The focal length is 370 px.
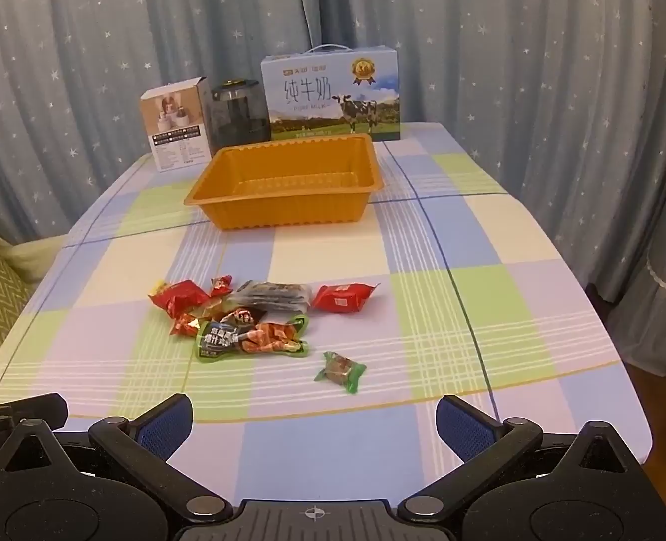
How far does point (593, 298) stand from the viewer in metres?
1.35

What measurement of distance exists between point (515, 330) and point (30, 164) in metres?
1.41

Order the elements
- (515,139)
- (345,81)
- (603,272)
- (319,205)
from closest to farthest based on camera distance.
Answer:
(319,205), (345,81), (515,139), (603,272)

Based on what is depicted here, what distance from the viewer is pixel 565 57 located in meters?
0.82

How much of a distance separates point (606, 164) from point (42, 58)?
1.75m

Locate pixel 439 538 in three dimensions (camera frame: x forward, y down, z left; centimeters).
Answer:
(4.5, 4.0, -1.7)

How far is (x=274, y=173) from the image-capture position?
0.65 meters

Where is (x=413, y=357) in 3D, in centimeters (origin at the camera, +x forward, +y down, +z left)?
(34.4, 8.2, -7.7)

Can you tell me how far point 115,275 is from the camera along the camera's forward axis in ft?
1.60

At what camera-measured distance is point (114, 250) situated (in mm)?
540

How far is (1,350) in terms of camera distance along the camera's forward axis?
0.38 meters

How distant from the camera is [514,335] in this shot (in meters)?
0.35

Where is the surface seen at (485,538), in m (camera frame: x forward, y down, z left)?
(0.043, 0.040, -0.024)

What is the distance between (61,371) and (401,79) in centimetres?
95.2

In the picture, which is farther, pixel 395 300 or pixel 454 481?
pixel 395 300

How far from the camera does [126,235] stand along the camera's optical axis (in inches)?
22.47

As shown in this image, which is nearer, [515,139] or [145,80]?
[145,80]

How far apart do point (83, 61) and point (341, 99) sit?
75.0 centimetres

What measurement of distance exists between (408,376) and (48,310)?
511 mm

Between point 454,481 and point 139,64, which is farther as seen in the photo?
point 139,64

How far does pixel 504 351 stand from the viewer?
337 millimetres

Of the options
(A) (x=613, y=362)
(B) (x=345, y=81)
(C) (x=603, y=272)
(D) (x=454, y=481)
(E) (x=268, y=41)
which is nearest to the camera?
(D) (x=454, y=481)

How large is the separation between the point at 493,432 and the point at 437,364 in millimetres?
256
